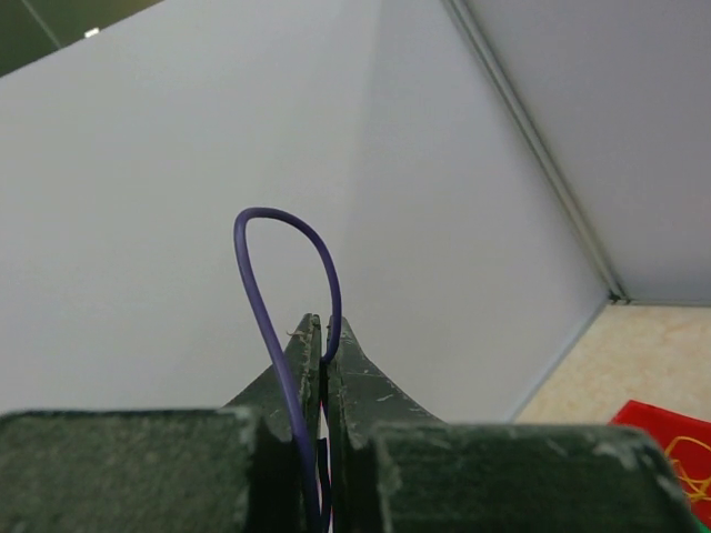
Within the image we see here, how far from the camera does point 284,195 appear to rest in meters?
0.769

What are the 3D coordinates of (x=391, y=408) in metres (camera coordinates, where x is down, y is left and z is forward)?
(0.024, -0.006, 0.080)

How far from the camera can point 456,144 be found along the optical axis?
3.067ft

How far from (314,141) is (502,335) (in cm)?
52.1

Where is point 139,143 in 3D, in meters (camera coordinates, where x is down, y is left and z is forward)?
(-0.177, 0.311, 0.670)

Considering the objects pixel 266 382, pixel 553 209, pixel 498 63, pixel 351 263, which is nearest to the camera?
pixel 266 382

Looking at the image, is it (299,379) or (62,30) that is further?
(62,30)

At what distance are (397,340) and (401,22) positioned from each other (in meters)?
0.586

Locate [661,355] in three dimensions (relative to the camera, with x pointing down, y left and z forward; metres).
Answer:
(0.156, -0.531, 0.863)

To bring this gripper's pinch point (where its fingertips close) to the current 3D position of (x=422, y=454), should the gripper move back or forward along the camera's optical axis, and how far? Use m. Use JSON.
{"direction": "back", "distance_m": 0.117}

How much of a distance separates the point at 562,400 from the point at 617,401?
94mm

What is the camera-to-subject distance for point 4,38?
230.7cm

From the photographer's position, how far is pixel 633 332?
3.118 feet

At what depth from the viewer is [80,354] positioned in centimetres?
62.2

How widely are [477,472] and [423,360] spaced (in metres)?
0.864

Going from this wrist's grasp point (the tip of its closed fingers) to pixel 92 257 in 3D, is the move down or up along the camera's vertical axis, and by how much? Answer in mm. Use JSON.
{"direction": "up", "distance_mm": 32}

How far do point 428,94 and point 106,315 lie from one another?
67.7 cm

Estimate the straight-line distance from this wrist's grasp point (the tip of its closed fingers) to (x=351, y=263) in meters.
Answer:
0.669

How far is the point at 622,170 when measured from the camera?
3.035 feet

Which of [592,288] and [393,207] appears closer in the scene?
[393,207]

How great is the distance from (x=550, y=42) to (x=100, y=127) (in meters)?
0.768

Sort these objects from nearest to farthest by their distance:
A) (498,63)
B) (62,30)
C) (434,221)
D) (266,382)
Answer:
(266,382) → (434,221) → (498,63) → (62,30)

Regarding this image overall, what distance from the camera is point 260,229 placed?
29.45 inches

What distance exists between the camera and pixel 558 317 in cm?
103.4

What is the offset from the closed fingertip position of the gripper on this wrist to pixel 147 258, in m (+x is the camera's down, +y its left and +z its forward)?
(-0.031, 0.289, 0.518)

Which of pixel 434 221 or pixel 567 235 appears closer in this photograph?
pixel 434 221

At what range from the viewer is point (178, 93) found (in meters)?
0.699
